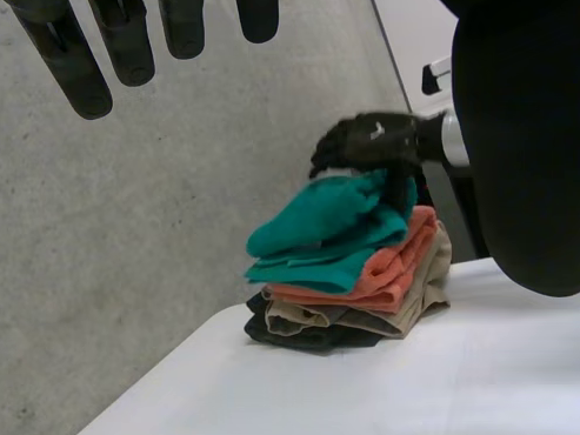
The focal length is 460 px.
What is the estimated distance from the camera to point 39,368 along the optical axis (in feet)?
2.131

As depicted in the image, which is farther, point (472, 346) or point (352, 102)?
point (352, 102)

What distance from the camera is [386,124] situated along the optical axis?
0.563 metres

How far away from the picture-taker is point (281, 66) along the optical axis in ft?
4.957

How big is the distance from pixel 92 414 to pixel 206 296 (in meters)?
0.333

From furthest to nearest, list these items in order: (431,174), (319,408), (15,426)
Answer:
(431,174)
(15,426)
(319,408)

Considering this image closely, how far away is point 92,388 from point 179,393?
0.508 ft

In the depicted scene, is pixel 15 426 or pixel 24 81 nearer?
pixel 15 426

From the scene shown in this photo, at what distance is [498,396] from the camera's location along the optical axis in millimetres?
419

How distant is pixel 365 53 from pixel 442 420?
2141mm

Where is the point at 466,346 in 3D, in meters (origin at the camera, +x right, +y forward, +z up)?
(0.193, 0.511, -0.141)

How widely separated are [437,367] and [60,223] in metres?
0.597

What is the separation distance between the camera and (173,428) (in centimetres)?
57.4

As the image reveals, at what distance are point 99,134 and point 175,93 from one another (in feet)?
0.855

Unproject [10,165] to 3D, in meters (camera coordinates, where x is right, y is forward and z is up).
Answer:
(-0.426, 0.683, 0.080)

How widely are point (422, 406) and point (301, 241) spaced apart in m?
0.249

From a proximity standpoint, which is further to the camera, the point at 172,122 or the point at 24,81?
the point at 172,122

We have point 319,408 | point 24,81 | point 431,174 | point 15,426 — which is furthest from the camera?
point 431,174

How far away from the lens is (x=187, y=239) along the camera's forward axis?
3.174 ft

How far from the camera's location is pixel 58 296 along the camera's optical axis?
699mm

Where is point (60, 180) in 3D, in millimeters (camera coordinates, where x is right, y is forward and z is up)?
(-380, 749, 62)

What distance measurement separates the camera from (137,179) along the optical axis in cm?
88.9

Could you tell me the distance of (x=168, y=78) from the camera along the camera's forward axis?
40.77 inches
